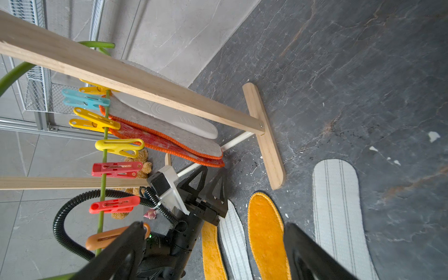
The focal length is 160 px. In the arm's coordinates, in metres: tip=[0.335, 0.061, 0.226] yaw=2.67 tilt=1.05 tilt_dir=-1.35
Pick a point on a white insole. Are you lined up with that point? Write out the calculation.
White insole: at (336, 207)
Where the gripper would land if it went straight down: (324, 205)
Error right in the picture ≈ 0.015 m
Error up in the picture ≈ -0.001 m
Picture right, in the arm's axes = (cos(yaw), sin(yaw)) = (cos(2.67), sin(2.67)) = (-0.891, 0.454)
Picture up, in the arm's axes = (-sin(yaw), cos(yaw)) = (-0.454, -0.891)
Move = error right × picture right + error up × picture up = 0.015 × (-0.891, 0.454) + (-0.001) × (-0.454, -0.891) = (-0.013, 0.008) m
Target = tip + move = (0.335, 0.061) + (-0.013, 0.008) = (0.322, 0.069) m
Distance to move = √((-0.013)² + 0.008²) = 0.015 m
Lined up (within 0.02 m)? 0.015 < 0.02, so yes
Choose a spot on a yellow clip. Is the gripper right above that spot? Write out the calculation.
Yellow clip: at (117, 146)
Where the gripper would land if it went straight down: (324, 205)
Error right in the picture ≈ -0.170 m
Error up in the picture ≈ 0.073 m
Picture right, in the arm's axes = (cos(yaw), sin(yaw)) = (cos(2.67), sin(2.67)) = (-0.891, 0.454)
Picture up, in the arm's axes = (-sin(yaw), cos(yaw)) = (-0.454, -0.891)
Move = error right × picture right + error up × picture up = -0.170 × (-0.891, 0.454) + 0.073 × (-0.454, -0.891) = (0.118, -0.142) m
Target = tip + move = (0.335, 0.061) + (0.118, -0.142) = (0.453, -0.081) m
Distance to move = √(0.118² + (-0.142)²) = 0.185 m
Lined up (within 0.02 m)? 0.185 ≥ 0.02, so no
